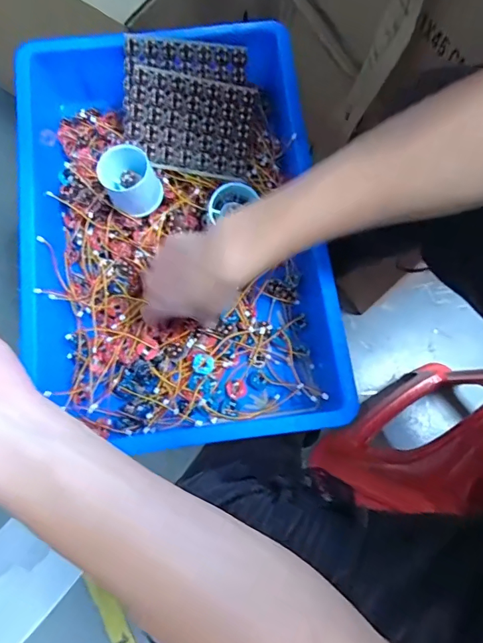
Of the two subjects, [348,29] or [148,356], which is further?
[348,29]

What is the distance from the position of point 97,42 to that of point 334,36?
11.85 inches

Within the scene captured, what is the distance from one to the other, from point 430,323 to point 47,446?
882mm

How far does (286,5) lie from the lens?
620 millimetres

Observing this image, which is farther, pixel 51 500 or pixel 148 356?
pixel 148 356

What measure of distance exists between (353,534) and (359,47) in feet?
1.791

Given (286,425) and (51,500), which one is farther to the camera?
(286,425)

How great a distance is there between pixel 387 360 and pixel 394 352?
2.5 centimetres

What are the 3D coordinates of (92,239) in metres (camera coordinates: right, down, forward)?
(-0.162, -0.089, 0.477)

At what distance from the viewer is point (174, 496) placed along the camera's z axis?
0.817ft

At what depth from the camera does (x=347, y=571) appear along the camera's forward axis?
0.946 feet

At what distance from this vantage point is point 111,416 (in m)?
0.439

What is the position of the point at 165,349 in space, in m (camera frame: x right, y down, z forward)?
(-0.078, 0.029, 0.450)

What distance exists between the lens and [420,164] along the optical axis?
0.860ft

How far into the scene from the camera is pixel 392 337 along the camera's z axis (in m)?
0.956

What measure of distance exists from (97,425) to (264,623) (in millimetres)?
272

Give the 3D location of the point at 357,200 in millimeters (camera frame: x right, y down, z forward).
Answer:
(75, -78, 284)

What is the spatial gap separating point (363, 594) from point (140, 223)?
0.391m

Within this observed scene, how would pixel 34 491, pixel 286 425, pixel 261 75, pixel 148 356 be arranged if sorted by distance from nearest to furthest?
pixel 34 491 < pixel 286 425 < pixel 148 356 < pixel 261 75

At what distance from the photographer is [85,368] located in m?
0.454

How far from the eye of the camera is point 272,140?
513mm

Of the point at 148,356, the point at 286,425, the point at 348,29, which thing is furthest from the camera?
the point at 348,29

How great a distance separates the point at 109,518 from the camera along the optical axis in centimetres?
22.5
